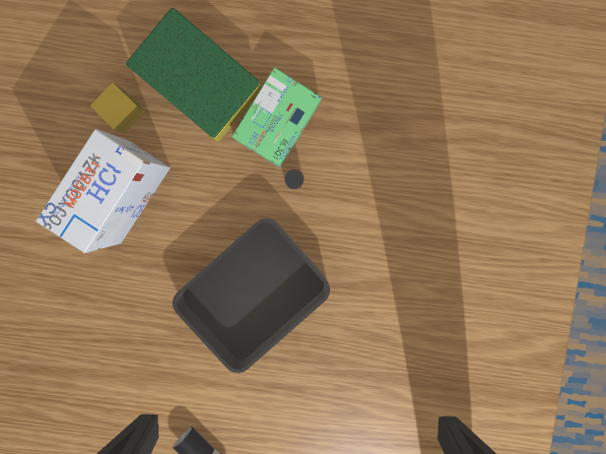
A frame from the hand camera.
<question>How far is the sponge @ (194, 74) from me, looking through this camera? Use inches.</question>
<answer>18.0 inches.</answer>
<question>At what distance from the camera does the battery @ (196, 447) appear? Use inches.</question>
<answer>19.3 inches.</answer>
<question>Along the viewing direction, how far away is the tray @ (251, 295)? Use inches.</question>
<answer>19.8 inches.</answer>
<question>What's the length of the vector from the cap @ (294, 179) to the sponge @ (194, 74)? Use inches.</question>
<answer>5.1 inches.</answer>
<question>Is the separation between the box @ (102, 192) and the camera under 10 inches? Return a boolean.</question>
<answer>False</answer>
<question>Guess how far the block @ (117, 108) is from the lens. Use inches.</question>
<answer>18.3 inches.</answer>
